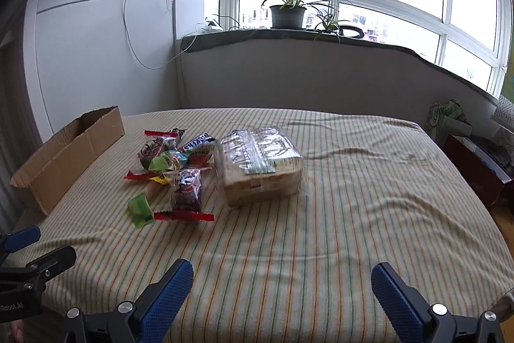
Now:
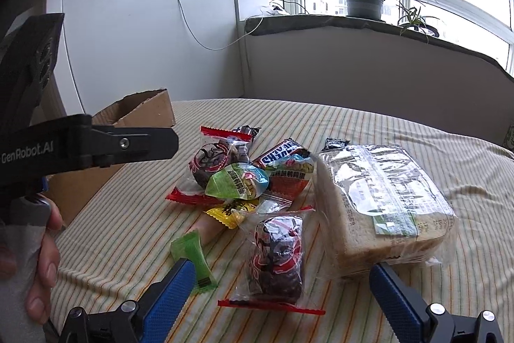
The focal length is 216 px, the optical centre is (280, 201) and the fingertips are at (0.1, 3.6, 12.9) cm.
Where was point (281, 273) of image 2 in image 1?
[186, 192]
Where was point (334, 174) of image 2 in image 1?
[224, 147]
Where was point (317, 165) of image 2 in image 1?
[216, 144]
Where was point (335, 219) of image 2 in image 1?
[221, 169]
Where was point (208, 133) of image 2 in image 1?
[149, 134]
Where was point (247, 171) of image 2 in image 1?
[174, 154]
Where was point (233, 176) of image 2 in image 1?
[165, 158]
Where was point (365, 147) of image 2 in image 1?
[249, 130]
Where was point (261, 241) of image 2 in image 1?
[176, 180]
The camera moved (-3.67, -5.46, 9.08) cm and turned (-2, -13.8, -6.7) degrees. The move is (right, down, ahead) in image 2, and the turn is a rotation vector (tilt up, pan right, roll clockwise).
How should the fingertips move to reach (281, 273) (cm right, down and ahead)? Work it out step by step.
In image 1: (186, 192)
Lens distortion: small
Corrected for the turn = (186, 192) rotated by (2, 13.8, 6.7) degrees = (245, 178)
Parallax in y = 178 - 273 = -95 px
Pixels from centre = 178 - 201 = -23 px
Depth = (focal length * move down - pixels from centre * move ahead) / parallax = (216 * (-5.46) - (-23) * 9.08) / (-95) = (-1179.36 - (-208.84)) / (-95) = -970.52 / (-95) = 10.2 cm
Right of the camera = (x - centre x) * depth / focal length = (281 - 280) * 10.2 / 216 = 0.0 cm
Down from the camera = (y - centre y) * depth / focal length = (273 - 201) * 10.2 / 216 = 3.4 cm
From the fingertips = (right, down, depth) - fingertips = (0.0, 3.4, 10.2) - (0.1, 3.6, 12.9) = (-0.1, -0.2, -2.7) cm
Between the fingers? maybe
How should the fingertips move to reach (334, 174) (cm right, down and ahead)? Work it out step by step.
In image 1: (224, 147)
Lens distortion: too large to triangulate
Depth ~ 15.0 cm
Right of the camera ~ 3.9 cm
Down from the camera ~ -1.9 cm
From the fingertips = (right, down, depth) - fingertips = (3.9, -1.9, 15.0) - (0.1, 3.6, 12.9) = (3.8, -5.5, 2.1) cm
Between the fingers? no
